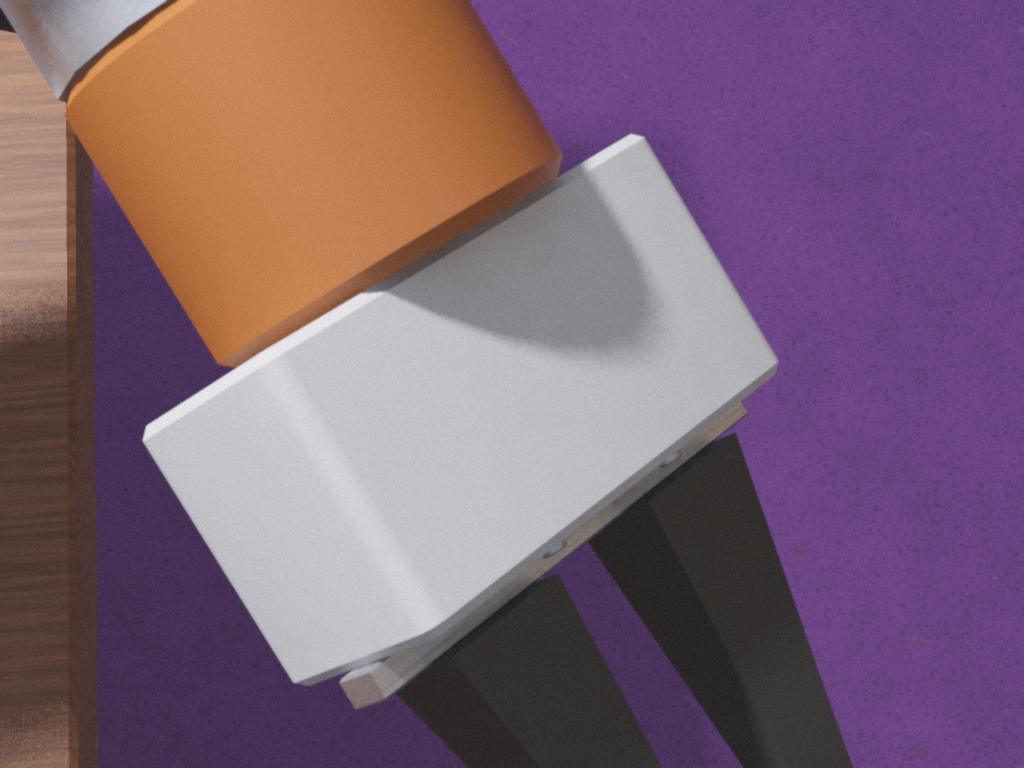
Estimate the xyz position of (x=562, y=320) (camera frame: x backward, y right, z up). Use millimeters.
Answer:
(-361, 9, 11)

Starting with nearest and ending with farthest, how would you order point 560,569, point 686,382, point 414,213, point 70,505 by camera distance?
1. point 414,213
2. point 686,382
3. point 70,505
4. point 560,569

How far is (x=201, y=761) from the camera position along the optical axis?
3.678ft

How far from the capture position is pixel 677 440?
14.50 inches

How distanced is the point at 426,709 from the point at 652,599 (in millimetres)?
55

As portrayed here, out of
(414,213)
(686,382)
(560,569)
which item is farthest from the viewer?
(560,569)

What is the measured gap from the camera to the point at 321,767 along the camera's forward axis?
1.12 meters

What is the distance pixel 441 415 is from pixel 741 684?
0.281ft

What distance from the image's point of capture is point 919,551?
116.4 centimetres

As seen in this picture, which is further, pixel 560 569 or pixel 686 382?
pixel 560 569

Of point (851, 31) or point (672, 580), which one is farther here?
point (851, 31)

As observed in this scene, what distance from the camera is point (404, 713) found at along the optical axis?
1131 millimetres

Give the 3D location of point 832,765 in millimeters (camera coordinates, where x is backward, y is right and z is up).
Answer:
(-391, 61, -72)

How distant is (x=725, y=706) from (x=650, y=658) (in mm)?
761

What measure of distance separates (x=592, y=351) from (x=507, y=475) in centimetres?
3.2

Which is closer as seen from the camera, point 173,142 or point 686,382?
point 173,142

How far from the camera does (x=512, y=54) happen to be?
4.140 feet

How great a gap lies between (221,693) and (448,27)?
2.724 feet

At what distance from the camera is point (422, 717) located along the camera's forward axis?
35.7 centimetres

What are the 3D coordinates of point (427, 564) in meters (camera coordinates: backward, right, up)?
(-0.328, -0.013, -0.029)

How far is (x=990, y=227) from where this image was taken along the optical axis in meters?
1.23

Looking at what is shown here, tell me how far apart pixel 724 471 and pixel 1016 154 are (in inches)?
35.68

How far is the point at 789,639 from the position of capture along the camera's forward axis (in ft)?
1.28
